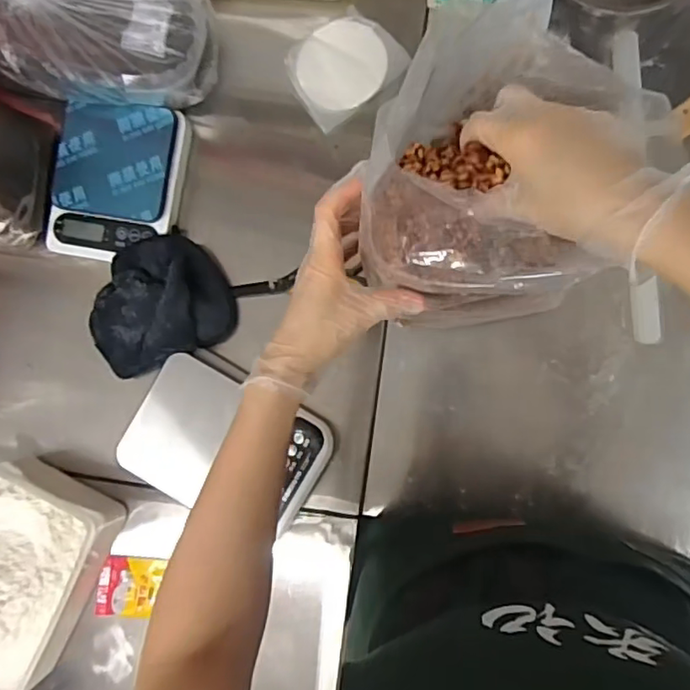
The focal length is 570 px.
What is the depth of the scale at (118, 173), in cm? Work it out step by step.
Opposite edges: (108, 104), (108, 262)
Actual span ≈ 17.2 cm
Span in the image = 262 − 104 = 158 px
Depth = focal length × actual span ÷ span in the image = 570 × 17.2 ÷ 158 = 62.1 cm
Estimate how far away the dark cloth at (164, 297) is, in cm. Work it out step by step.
Opposite edges: (90, 334), (227, 277)
Actual span ≈ 15.9 cm
Span in the image = √((227 − 90)² + (334 − 277)²) = 148 px
Depth = focal length × actual span ÷ span in the image = 570 × 15.9 ÷ 148 = 61.2 cm
